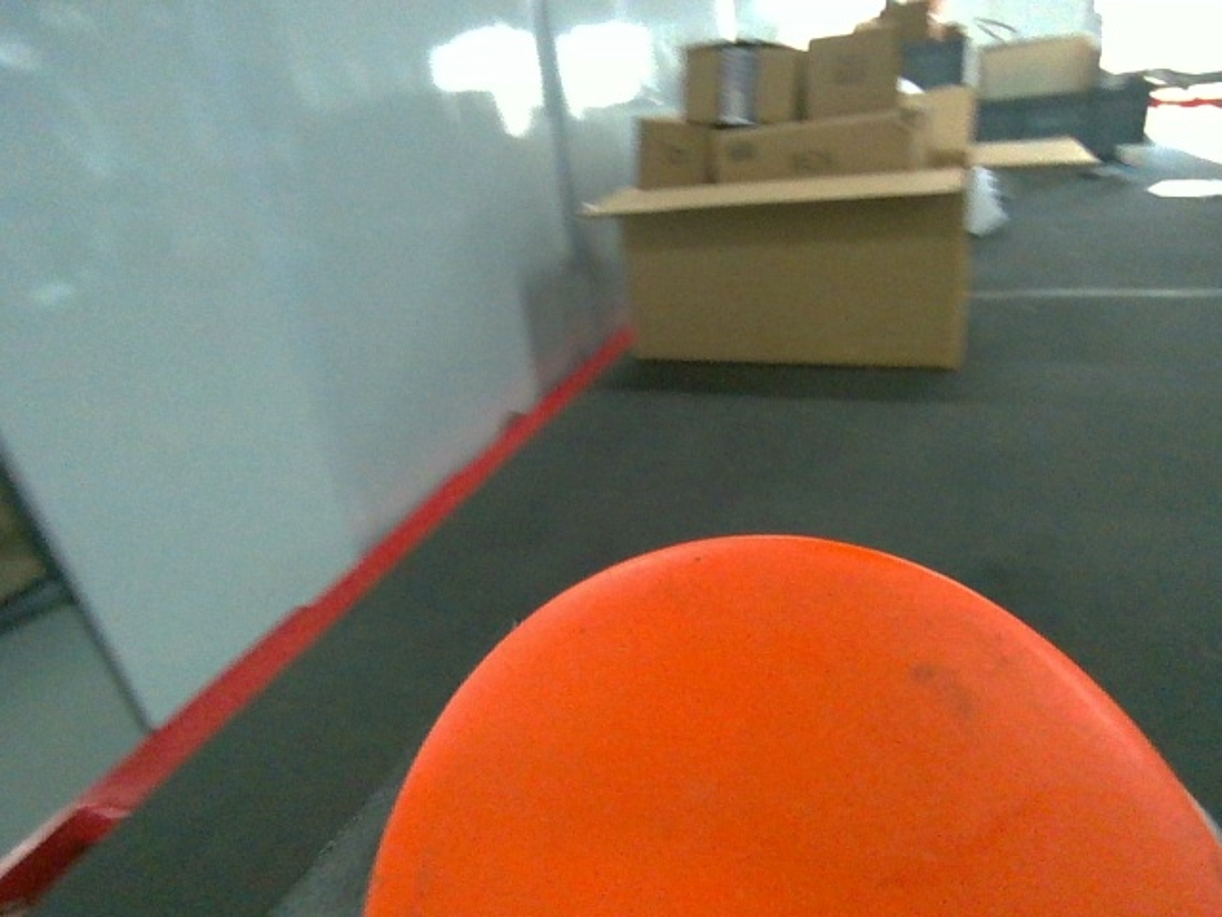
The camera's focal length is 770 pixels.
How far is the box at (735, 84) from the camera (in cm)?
100.6
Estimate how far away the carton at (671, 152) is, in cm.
109.5
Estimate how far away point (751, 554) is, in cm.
8.5
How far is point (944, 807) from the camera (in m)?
0.065
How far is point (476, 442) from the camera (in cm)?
97.2
